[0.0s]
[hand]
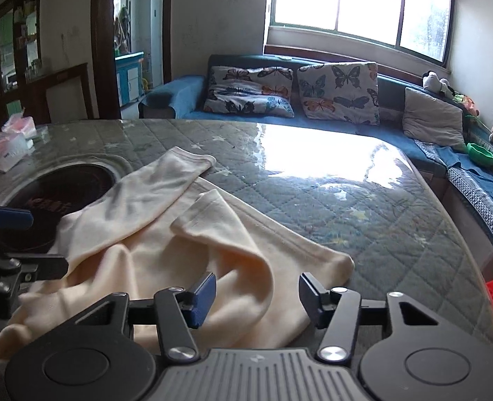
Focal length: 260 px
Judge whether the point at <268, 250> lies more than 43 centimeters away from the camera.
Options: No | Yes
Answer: No
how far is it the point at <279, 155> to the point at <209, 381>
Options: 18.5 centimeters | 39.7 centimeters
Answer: 39.7 centimeters
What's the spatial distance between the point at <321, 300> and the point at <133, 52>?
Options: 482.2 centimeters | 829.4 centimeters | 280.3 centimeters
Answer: 482.2 centimeters
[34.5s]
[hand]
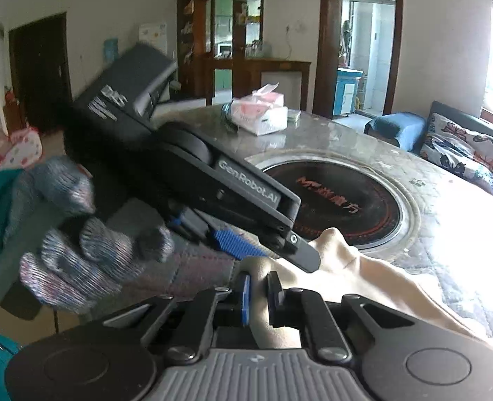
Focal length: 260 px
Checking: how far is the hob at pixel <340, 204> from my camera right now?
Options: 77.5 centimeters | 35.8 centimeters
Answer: 35.8 centimeters
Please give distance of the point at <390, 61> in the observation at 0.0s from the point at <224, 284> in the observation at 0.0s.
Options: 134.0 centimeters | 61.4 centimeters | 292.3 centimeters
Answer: 292.3 centimeters
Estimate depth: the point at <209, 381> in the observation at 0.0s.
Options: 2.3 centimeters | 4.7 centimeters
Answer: 4.7 centimeters
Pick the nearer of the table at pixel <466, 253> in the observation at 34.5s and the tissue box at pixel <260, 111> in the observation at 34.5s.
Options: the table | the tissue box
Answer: the table
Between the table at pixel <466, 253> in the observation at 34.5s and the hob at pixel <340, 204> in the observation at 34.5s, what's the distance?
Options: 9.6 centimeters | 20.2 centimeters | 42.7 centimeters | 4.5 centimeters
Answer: 20.2 centimeters
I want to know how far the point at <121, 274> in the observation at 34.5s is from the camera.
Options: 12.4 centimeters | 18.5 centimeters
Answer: 12.4 centimeters
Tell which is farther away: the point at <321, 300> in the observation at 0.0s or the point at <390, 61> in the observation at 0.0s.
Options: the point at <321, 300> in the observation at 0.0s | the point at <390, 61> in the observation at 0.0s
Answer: the point at <390, 61> in the observation at 0.0s
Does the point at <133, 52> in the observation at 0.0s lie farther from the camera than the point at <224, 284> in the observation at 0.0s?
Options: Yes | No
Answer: Yes
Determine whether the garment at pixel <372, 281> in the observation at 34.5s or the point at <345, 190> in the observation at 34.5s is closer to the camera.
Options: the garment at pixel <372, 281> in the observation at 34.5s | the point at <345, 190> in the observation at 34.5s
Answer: the garment at pixel <372, 281> in the observation at 34.5s
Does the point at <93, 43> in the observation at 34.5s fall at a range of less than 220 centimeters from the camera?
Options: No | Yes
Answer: No
